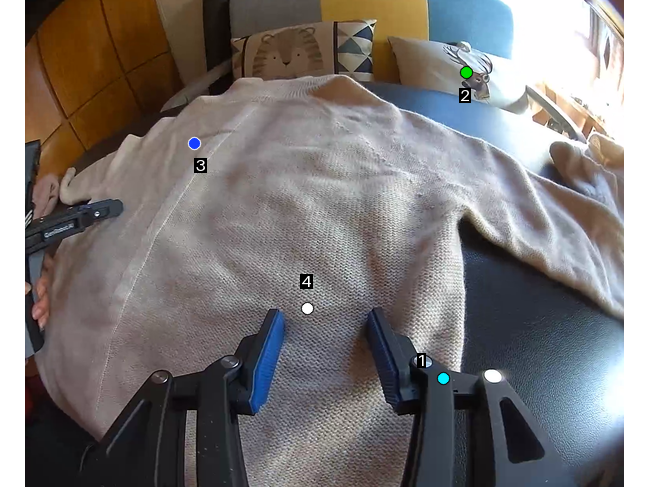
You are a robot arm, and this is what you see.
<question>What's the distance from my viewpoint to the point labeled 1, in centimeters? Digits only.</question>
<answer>6.3</answer>
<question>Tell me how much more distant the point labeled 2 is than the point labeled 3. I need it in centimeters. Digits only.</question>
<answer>27.4</answer>
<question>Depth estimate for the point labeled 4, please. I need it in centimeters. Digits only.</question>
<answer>12.3</answer>
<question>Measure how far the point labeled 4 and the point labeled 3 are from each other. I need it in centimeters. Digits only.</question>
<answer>24.3</answer>
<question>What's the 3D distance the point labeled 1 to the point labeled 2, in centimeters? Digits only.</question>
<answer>83.4</answer>
